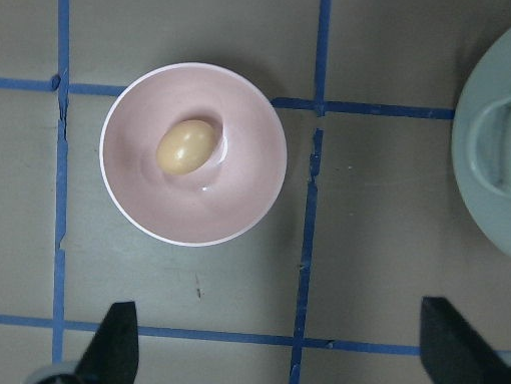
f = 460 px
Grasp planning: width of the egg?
The egg: about 56 millimetres.
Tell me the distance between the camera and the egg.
Its depth is about 395 millimetres.
